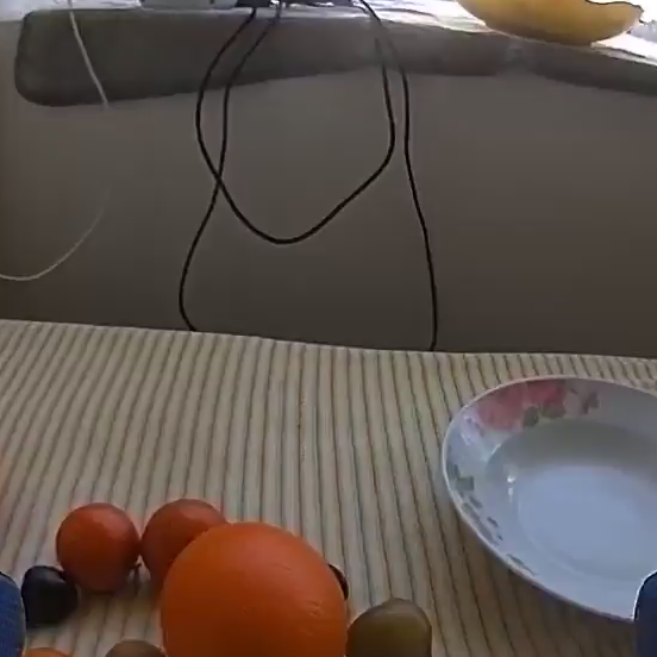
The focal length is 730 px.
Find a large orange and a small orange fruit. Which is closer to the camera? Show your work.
Large orange: at (255, 619), depth: about 21.4 cm
Small orange fruit: at (95, 544), depth: about 27.5 cm
Comparison: 21.4 < 27.5
Closer: large orange
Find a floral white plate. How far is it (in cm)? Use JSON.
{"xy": [592, 485], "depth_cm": 35.6}
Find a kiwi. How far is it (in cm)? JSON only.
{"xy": [387, 646], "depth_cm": 24.5}
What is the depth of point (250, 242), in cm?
62.3
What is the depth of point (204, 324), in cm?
65.9
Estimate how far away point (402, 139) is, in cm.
57.6
